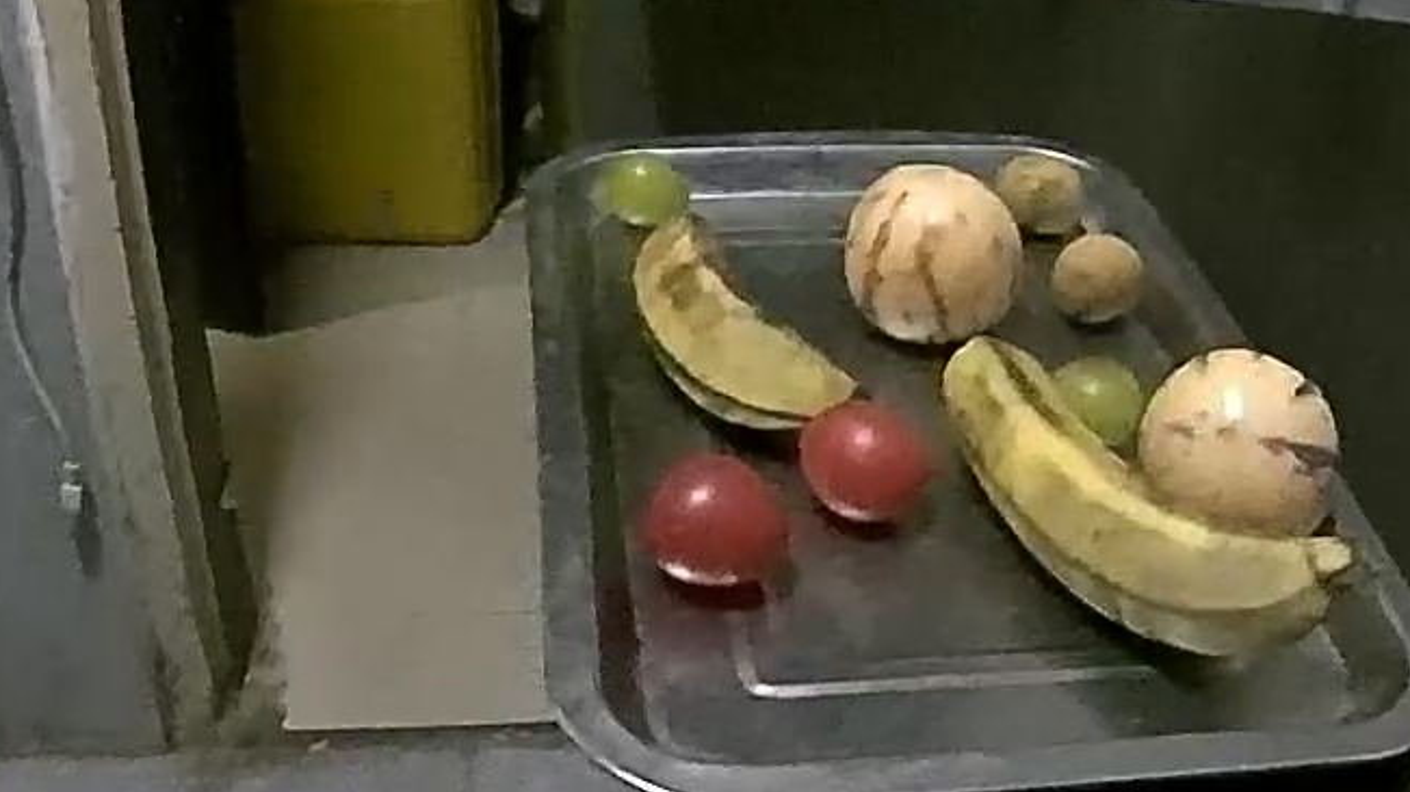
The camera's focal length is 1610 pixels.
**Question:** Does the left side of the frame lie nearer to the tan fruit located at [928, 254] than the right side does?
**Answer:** no

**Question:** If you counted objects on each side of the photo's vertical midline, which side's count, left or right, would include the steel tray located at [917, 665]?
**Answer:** right

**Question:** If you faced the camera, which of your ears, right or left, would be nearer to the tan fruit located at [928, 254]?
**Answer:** left

